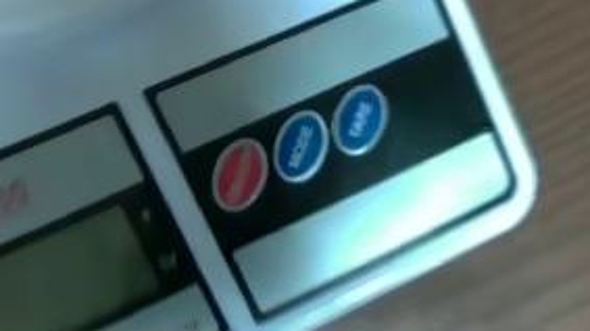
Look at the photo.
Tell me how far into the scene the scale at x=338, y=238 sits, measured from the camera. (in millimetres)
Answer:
Approximately 151 millimetres.
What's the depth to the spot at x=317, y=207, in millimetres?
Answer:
Approximately 151 millimetres.
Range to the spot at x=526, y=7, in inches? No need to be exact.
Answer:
It's roughly 7 inches from the lens.
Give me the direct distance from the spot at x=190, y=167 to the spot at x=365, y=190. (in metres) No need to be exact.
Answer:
I'd say 0.04 metres.
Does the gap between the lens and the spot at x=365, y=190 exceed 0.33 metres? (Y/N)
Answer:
N.
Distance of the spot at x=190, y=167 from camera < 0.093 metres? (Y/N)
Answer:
N.
